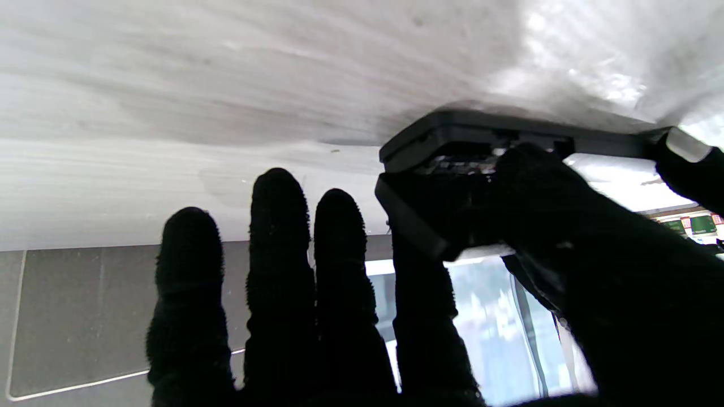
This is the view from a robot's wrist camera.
Q1. From the camera's point of view, is the surface at <181, 238> or the surface at <93, 202> farther away?
A1. surface at <93, 202>

Q2. how much further is the surface at <119, 271> than the surface at <312, 121> from the cam
Measure in centimeters.
A2. 26.3

Q3. Depth reading at the surface at <162, 78>, in centimeters?
A3. 6.2

Q4. Camera distance of the surface at <633, 102>, in centimeters?
A4. 9.7

